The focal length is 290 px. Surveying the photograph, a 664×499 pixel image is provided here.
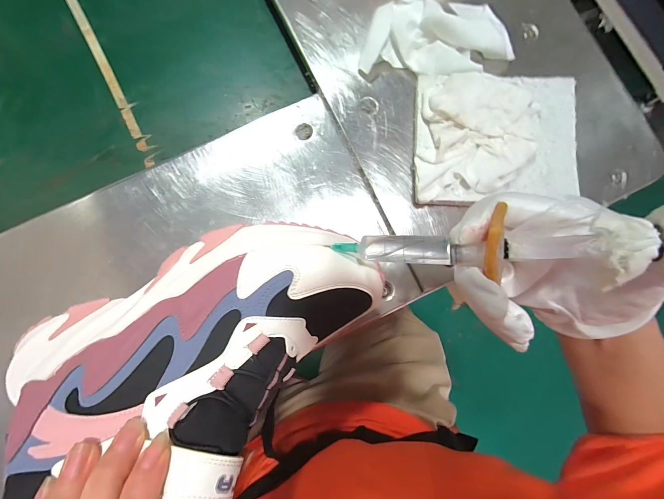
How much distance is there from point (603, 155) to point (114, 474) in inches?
18.32

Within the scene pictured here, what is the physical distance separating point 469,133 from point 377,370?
0.326m

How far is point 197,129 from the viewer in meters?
0.334

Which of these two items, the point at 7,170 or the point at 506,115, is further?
the point at 7,170

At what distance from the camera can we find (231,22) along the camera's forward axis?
14.18 inches

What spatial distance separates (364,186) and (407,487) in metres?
0.252

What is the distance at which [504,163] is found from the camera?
268mm

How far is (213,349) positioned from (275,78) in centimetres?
31.8

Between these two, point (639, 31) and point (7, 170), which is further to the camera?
point (639, 31)

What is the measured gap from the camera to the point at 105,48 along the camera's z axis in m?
0.348

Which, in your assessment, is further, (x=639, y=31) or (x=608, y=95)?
(x=639, y=31)

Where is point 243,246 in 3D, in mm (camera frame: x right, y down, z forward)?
(-59, -2, 192)

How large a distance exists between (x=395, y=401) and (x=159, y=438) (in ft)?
0.991

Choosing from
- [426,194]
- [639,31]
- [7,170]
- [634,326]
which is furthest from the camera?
[639,31]

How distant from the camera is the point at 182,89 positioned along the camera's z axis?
345 millimetres

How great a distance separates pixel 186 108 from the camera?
341 millimetres

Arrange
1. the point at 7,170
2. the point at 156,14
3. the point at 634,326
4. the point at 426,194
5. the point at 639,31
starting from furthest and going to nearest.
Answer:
the point at 639,31 → the point at 156,14 → the point at 7,170 → the point at 426,194 → the point at 634,326

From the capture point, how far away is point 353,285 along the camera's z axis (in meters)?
0.197

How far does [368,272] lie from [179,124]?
29.2 cm

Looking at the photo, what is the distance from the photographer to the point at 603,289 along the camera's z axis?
0.418 feet

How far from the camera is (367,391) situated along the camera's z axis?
0.395 metres

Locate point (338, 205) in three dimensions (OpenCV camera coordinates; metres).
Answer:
(0.006, -0.044, 0.293)

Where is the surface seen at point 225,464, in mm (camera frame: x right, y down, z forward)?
(-59, 119, 160)
